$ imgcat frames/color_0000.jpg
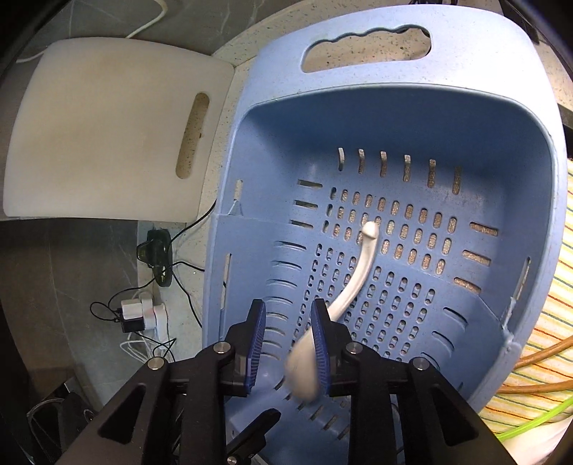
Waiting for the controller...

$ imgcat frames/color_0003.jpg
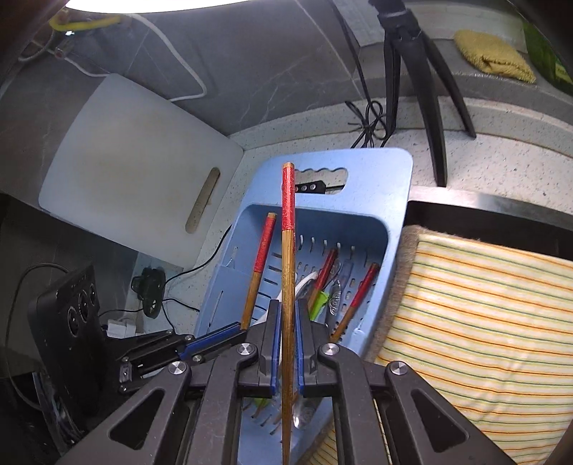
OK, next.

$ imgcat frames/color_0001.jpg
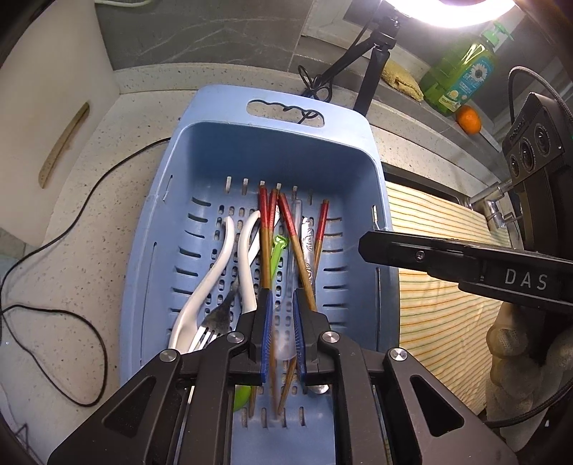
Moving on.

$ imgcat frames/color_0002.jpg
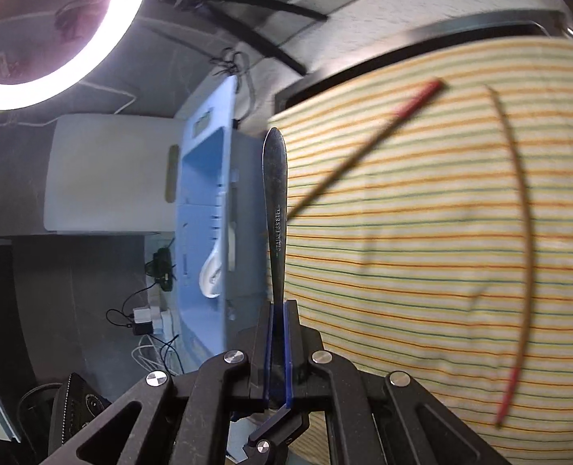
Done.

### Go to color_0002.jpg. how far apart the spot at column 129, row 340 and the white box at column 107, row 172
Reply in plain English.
They're about 57.2cm apart.

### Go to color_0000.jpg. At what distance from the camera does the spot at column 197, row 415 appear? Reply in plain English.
Its depth is about 4.5cm.

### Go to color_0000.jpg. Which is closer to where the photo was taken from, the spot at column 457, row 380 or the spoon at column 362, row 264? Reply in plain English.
The spot at column 457, row 380 sits closer.

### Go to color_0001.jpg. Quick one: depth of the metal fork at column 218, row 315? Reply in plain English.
Looks like 17.5cm.

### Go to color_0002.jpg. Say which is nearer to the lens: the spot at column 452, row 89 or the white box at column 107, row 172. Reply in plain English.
Pretty sure it's the spot at column 452, row 89.

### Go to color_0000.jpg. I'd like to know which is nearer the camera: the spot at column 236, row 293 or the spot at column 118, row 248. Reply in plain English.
Should be the spot at column 236, row 293.

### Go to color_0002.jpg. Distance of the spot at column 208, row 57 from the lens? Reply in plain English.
33.7cm or so.

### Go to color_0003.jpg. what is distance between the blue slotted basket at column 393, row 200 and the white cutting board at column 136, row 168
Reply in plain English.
Roughly 38.2cm.

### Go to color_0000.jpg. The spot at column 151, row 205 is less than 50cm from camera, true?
Yes.

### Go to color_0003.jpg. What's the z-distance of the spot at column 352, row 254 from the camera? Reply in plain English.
Somewhere near 22.1cm.

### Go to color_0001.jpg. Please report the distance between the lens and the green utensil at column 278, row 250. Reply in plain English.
The green utensil at column 278, row 250 sits about 20.6cm away.

